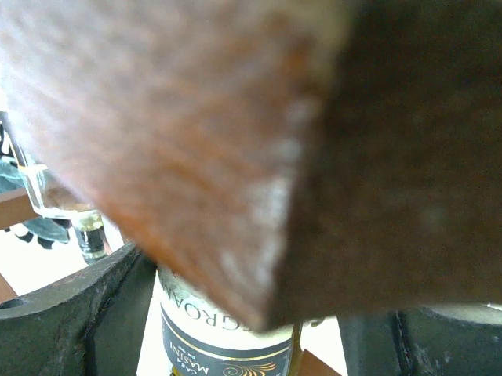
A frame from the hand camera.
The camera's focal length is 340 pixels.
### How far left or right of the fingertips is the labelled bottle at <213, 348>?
left 0.4 inches

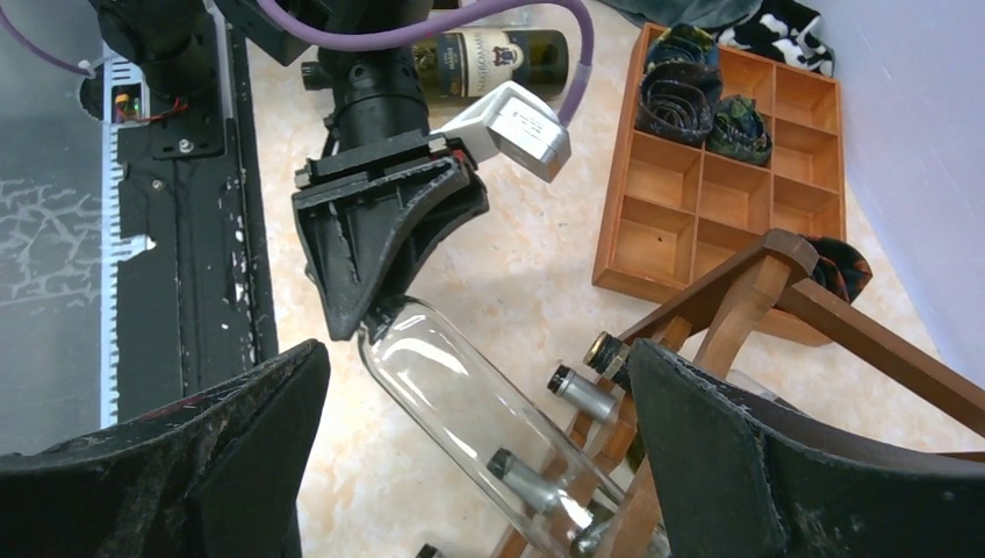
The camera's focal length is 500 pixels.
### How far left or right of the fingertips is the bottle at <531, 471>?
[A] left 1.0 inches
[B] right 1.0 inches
[B]

